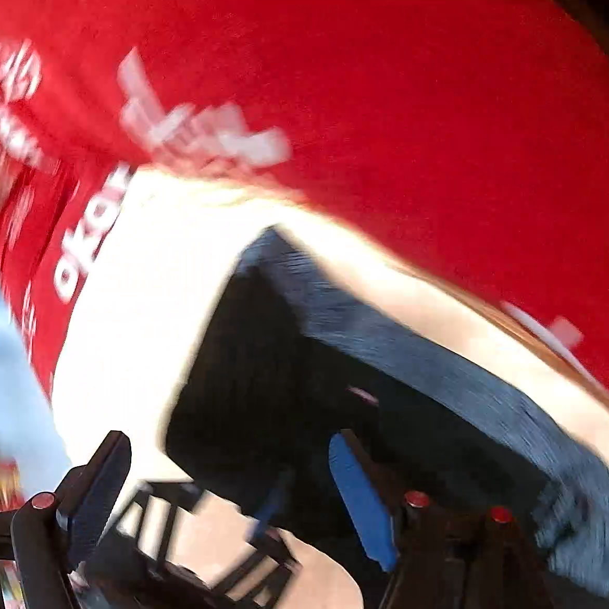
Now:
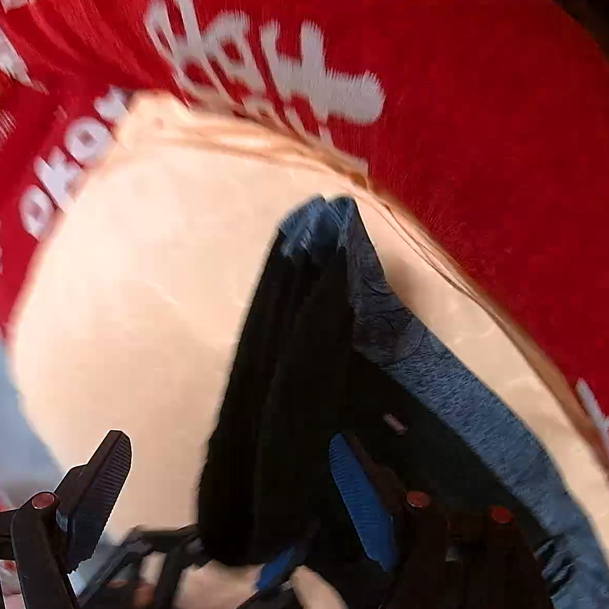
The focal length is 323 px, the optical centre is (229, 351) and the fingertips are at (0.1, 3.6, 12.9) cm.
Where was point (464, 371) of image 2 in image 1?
[415, 337]
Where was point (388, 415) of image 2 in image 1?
[356, 388]
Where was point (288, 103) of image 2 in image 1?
[233, 161]
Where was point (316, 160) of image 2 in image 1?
[273, 199]
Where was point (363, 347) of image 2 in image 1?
[318, 335]
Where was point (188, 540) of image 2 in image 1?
[187, 485]
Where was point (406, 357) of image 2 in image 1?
[360, 337]
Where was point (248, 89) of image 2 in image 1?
[205, 155]
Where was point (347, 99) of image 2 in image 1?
[268, 149]
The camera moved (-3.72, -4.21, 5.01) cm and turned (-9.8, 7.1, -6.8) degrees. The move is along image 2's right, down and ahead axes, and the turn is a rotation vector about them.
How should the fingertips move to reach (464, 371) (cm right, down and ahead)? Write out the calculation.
Match in image 1: (415, 337)
Lens distortion: too large to triangulate
Estimated depth ≈ 16.0 cm
Right of the camera ≈ 14.6 cm
Down from the camera ≈ 1.2 cm
Offset = (right, down, depth) - fingertips = (14.6, 1.2, 16.0) - (0.1, 3.6, 12.9) = (14.5, -2.4, 3.1) cm
Is that point where the fingertips would close? no
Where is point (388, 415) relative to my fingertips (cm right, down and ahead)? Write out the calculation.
Match in image 1: (356, 388)
Lens distortion: too large to triangulate
Estimated depth ≈ 18.7 cm
Right of the camera ≈ 10.3 cm
Down from the camera ≈ 4.1 cm
Offset = (right, down, depth) - fingertips = (10.3, 4.1, 18.7) - (0.1, 3.6, 12.9) = (10.2, 0.5, 5.8) cm
Is that point where the fingertips would close? no
